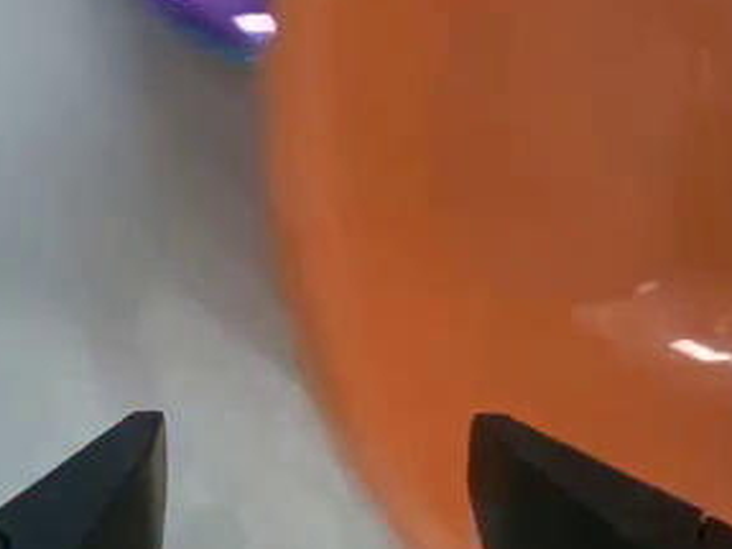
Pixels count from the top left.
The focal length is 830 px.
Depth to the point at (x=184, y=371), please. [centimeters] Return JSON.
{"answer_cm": 21}
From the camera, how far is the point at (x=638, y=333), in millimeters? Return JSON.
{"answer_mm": 243}
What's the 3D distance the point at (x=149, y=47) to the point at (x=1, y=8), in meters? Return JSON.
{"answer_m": 0.04}
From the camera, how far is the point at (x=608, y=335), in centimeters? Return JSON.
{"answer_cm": 24}
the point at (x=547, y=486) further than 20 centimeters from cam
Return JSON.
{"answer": false}
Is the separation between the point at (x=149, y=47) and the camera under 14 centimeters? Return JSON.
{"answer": false}
